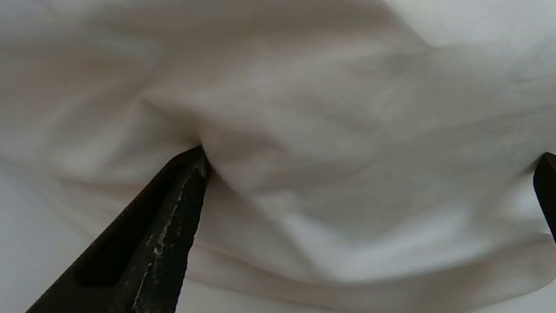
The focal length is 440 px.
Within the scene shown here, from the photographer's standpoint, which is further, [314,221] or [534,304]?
[534,304]

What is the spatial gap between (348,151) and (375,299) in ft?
0.19

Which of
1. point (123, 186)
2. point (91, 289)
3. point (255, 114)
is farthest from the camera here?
point (123, 186)

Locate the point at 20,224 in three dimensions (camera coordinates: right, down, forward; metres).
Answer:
(-0.088, 0.024, 0.161)

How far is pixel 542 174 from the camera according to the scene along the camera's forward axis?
107 mm

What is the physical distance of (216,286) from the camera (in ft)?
0.46

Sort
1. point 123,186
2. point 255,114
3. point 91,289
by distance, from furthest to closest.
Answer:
1. point 123,186
2. point 255,114
3. point 91,289

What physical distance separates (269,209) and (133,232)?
3.2 cm

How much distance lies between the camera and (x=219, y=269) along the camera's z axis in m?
0.14

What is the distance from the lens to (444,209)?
112mm

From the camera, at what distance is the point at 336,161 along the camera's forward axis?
3.97 inches

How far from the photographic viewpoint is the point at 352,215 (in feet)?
0.36

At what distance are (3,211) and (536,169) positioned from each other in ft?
0.57

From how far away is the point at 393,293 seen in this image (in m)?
0.13

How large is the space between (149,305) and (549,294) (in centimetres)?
15.1

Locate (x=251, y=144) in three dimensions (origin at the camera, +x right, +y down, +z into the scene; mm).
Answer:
(-6, -3, 101)

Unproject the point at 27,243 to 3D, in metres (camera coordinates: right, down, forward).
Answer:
(-0.084, 0.030, 0.158)

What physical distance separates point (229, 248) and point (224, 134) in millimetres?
37

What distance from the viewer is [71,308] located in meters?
0.07

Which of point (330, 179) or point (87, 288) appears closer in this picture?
point (87, 288)

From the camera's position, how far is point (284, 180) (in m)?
0.10

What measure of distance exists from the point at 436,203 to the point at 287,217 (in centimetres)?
4.0

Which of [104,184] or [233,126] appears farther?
[104,184]
